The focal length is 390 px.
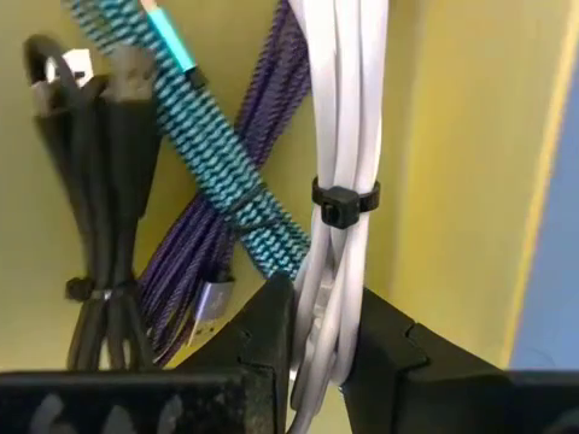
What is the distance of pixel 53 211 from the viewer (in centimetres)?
15.3

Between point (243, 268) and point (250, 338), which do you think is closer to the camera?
point (250, 338)

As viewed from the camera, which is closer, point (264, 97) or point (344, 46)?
point (344, 46)

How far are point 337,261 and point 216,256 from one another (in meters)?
0.06

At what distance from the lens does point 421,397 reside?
0.05 m

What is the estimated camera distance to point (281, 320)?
0.07 meters

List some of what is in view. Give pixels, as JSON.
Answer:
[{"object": "white cable", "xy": [343, 144]}]

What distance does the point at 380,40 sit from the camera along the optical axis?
81mm

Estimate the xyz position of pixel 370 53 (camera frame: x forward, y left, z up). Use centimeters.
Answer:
(8.0, -1.6, 3.3)

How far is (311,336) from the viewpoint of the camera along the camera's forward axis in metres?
0.09

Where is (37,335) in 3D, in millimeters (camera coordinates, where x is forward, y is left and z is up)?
(161, 108, -51)

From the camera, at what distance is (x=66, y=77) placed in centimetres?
10.8

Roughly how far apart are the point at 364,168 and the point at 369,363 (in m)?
0.04

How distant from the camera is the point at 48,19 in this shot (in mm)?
129

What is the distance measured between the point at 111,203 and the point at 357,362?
0.09 metres

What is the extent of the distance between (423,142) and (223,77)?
0.249 ft

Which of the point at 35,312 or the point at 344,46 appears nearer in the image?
the point at 344,46

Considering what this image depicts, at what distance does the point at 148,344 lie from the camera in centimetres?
13.1
